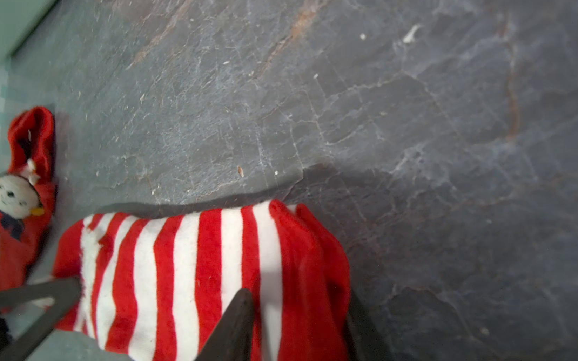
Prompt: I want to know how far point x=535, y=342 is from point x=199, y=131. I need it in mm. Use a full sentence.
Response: A string stretched from point x=535, y=342 to point x=199, y=131 would measure 176 millimetres.

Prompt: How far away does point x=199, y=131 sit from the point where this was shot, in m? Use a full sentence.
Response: From the viewpoint of this photo, point x=199, y=131 is 0.157 metres away.

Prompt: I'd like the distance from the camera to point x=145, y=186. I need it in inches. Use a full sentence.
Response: Relative to the camera, point x=145, y=186 sits at a depth of 7.3 inches.

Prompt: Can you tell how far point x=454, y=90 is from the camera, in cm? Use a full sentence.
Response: In camera coordinates, point x=454, y=90 has a depth of 8.6 centimetres.

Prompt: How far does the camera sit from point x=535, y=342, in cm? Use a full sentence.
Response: The camera sees point x=535, y=342 at a depth of 7.1 centimetres.

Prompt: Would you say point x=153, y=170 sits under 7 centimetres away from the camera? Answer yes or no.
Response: no

